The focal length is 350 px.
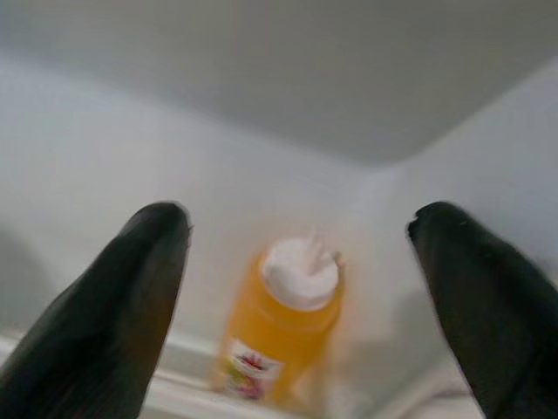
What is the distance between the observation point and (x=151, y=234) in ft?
0.251

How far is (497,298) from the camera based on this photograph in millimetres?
66

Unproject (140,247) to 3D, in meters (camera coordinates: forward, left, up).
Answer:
(0.071, 0.028, -0.008)

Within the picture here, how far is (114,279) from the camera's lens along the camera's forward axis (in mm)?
63

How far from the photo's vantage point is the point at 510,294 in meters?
0.064

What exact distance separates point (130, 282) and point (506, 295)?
0.069 m

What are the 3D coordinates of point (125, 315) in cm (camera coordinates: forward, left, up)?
(6.1, 2.6, -1.9)

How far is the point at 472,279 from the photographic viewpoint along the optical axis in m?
0.073

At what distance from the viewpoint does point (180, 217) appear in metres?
0.093

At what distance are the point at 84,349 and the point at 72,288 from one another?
0.014 meters

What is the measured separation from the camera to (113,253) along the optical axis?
0.070 metres

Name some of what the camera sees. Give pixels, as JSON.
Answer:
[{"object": "white cap", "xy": [298, 278]}]

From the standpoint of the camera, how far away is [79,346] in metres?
0.054
